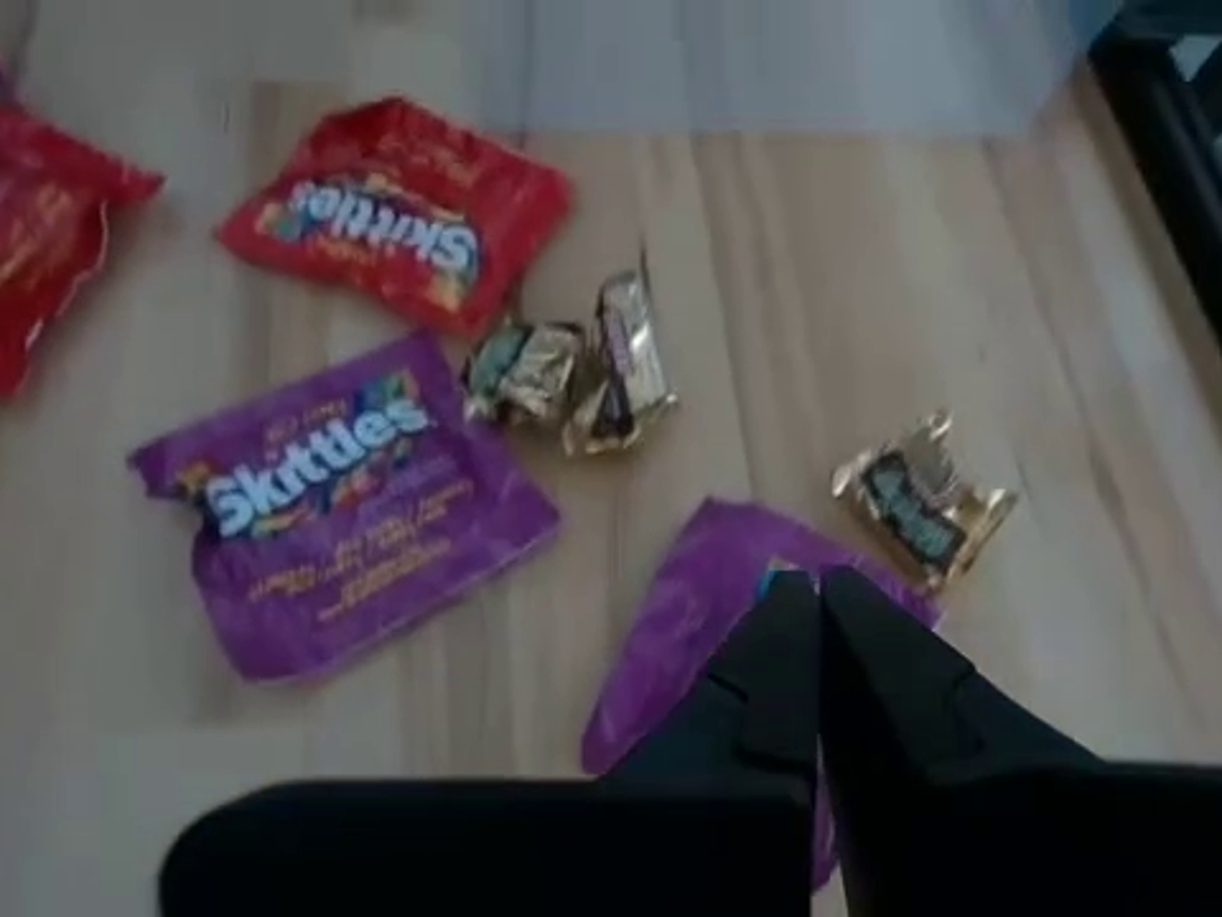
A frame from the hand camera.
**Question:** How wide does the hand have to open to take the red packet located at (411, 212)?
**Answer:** Somewhere near 7.9 centimetres.

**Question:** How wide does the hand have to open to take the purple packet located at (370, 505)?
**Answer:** Somewhere near 7.5 centimetres.

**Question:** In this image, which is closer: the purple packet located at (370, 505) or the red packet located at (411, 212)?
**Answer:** The closer one is the purple packet.

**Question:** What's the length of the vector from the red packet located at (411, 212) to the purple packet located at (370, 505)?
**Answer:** About 9.1 centimetres, straight-line.

